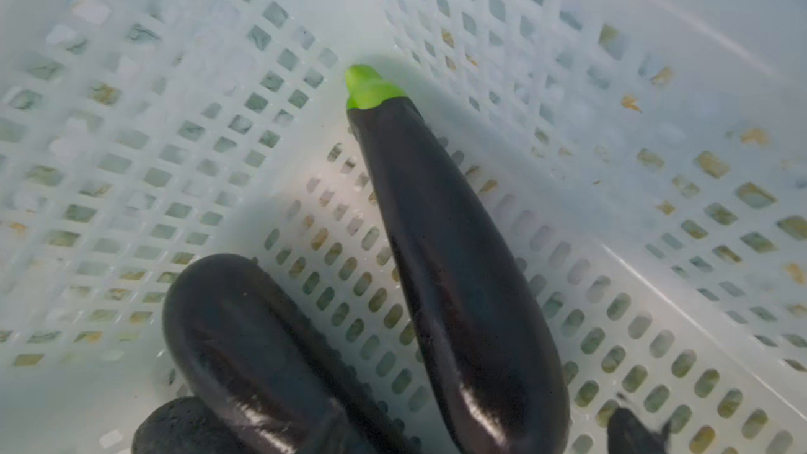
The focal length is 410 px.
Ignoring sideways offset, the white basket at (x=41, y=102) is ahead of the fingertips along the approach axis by 6.0cm.
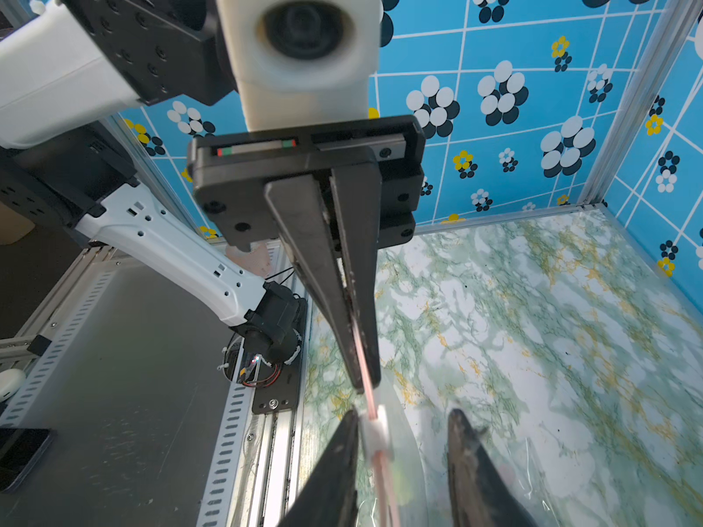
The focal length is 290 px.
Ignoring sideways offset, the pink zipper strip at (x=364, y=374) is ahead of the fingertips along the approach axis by 1.6cm.
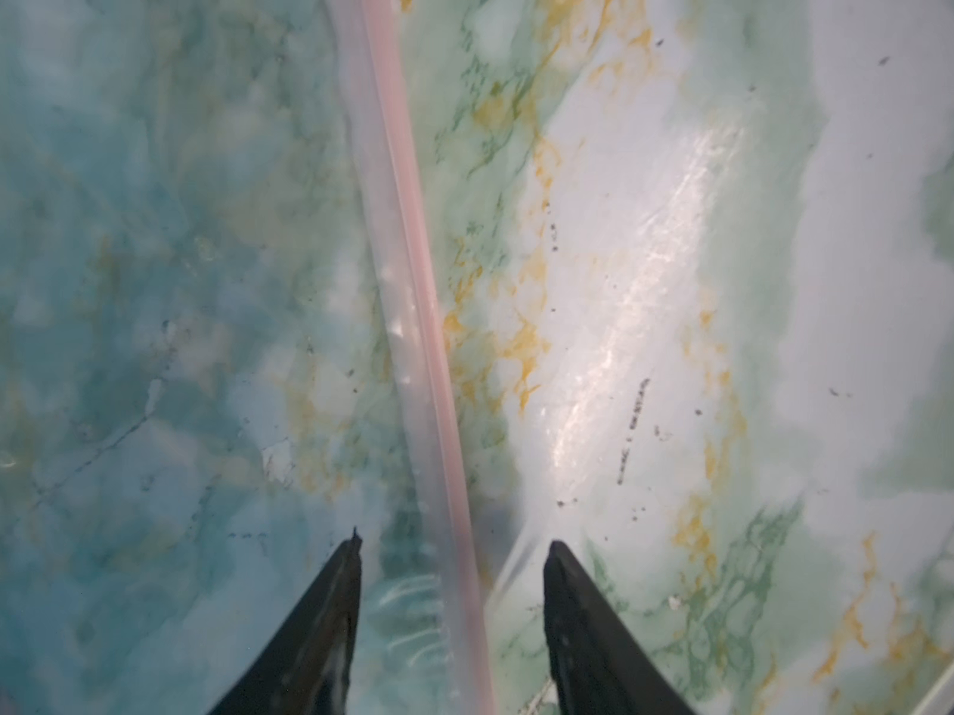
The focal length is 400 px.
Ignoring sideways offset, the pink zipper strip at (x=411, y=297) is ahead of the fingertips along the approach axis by 3.2cm.
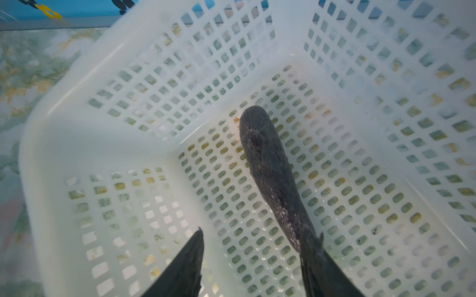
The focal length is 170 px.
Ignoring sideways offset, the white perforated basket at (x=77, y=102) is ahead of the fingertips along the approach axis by 5.9cm.
